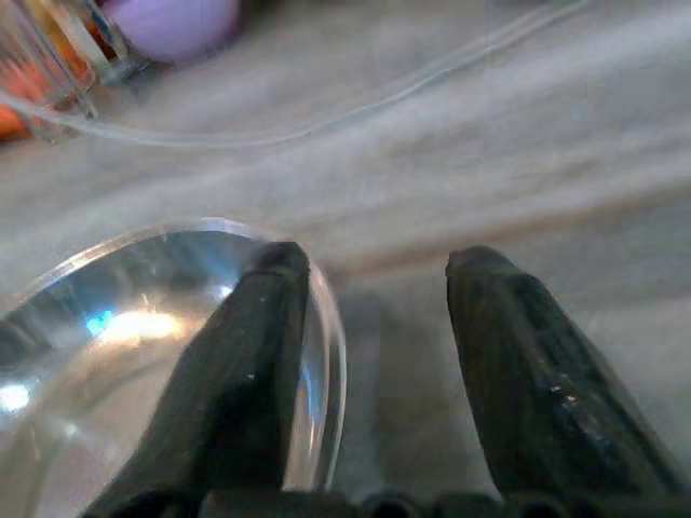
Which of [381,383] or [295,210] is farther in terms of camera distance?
[295,210]

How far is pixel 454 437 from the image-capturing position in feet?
0.325

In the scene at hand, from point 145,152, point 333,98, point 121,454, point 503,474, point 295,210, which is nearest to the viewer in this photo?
point 503,474

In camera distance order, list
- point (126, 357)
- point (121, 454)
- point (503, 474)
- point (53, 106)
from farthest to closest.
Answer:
1. point (53, 106)
2. point (126, 357)
3. point (121, 454)
4. point (503, 474)

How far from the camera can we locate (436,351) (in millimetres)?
116

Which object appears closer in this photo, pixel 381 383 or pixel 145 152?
pixel 381 383

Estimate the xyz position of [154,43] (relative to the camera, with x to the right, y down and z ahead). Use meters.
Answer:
(-0.175, -0.190, 0.394)

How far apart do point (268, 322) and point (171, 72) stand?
0.392m

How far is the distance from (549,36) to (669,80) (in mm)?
73

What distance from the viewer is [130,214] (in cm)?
23.0

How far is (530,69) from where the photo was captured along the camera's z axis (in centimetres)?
20.7

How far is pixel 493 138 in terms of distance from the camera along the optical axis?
178mm

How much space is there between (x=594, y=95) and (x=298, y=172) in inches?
5.12

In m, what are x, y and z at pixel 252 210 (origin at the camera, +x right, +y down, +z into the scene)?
(-0.043, -0.019, 0.196)

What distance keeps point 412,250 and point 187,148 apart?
0.181 m

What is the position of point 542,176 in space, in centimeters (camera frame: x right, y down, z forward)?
(6.9, -2.7, 15.3)

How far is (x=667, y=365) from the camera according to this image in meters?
0.097

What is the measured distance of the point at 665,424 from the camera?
87mm

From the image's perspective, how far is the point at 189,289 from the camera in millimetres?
169

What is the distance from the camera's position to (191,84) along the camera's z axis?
351 millimetres

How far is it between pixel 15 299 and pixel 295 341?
139 mm

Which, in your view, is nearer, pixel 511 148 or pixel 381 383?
pixel 381 383
